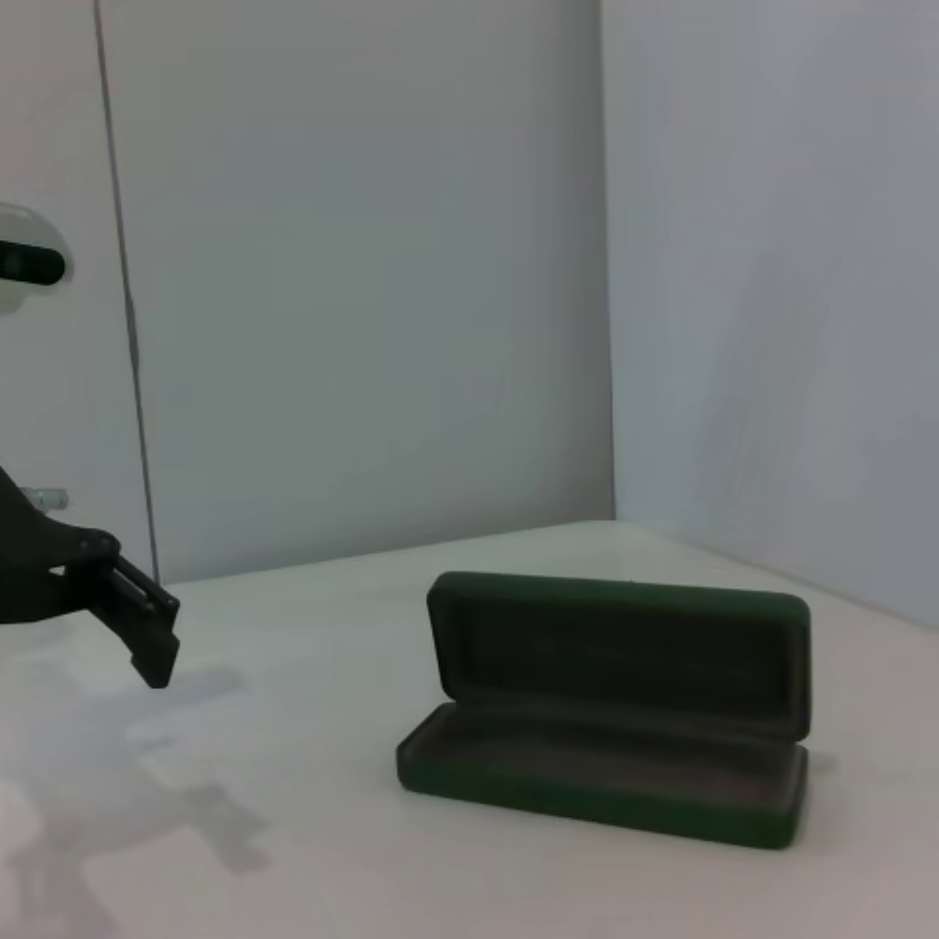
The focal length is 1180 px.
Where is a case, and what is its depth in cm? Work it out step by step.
Location: (607, 715)
Opposite edges: (441, 672), (808, 726)
Size in pixels = √((808 − 441)² + (726 − 672)²) = 371 px
Real size ≈ 16.2 cm
Distance from the camera = focal length × real size ÷ size in pixels = 1180 × 16.2 ÷ 371 = 51.5 cm
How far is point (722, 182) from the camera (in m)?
0.775
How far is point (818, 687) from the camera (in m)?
0.591
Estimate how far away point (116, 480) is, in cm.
82.2
